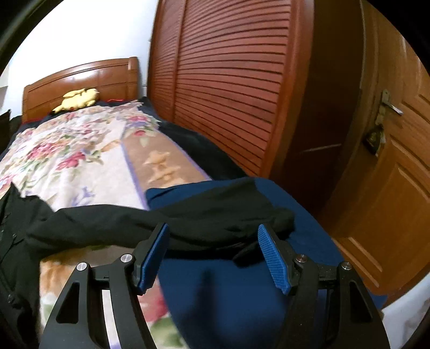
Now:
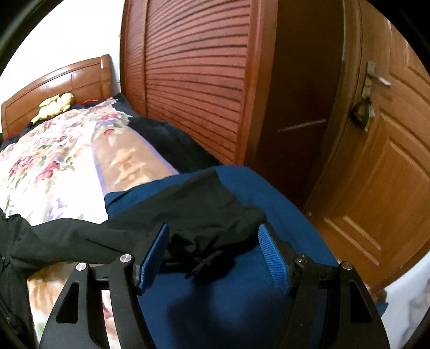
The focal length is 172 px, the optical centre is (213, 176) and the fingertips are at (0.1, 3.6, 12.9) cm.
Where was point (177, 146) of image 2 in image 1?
[208, 155]
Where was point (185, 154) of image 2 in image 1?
[216, 164]
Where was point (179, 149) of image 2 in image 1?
[210, 158]
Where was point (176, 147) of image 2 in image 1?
[207, 156]
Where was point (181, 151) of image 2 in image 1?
[212, 160]
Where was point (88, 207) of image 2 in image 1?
[119, 199]
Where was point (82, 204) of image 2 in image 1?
[112, 196]
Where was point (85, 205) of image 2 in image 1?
[116, 197]
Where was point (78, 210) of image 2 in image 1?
[109, 200]
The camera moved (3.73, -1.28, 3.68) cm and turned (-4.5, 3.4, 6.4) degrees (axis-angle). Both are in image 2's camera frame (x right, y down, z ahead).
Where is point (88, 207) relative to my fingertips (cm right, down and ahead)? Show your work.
Same point in image 1: (119, 199)
Lens distortion: too large to triangulate
Estimated depth ~ 23.4 cm
Right of the camera ~ -21.6 cm
Down from the camera ~ 5.4 cm
From the fingertips = (right, down, depth) - fingertips = (-21.6, 5.4, 23.4) - (0.1, 3.6, 12.9) = (-21.7, 1.8, 10.5) cm
Between the fingers? no
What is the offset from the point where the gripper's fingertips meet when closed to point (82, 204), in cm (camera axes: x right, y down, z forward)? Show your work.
Same point in image 1: (112, 196)
Lens distortion: too large to triangulate
Estimated depth ~ 23.7 cm
Right of the camera ~ -23.4 cm
Down from the camera ~ 5.2 cm
From the fingertips = (right, down, depth) - fingertips = (-23.4, 5.2, 23.7) - (0.1, 3.6, 12.9) = (-23.5, 1.6, 10.8) cm
Between the fingers? no
